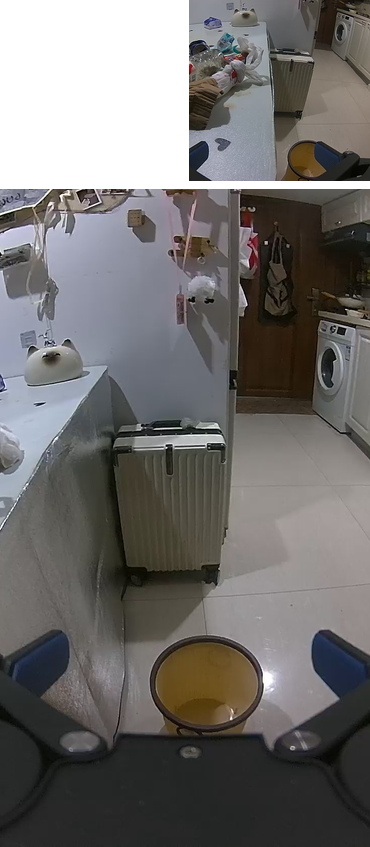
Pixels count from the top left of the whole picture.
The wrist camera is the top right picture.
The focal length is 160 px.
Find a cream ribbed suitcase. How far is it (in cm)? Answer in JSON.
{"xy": [292, 82], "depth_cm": 117.3}
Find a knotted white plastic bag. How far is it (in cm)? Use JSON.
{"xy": [238, 71], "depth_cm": 36.7}
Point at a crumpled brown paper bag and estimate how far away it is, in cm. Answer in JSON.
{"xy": [197, 103], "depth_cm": 27.1}
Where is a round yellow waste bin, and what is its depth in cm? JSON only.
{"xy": [301, 165], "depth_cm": 99.0}
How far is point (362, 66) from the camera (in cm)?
198.2
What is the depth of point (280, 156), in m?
1.077
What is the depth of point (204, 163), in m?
0.221
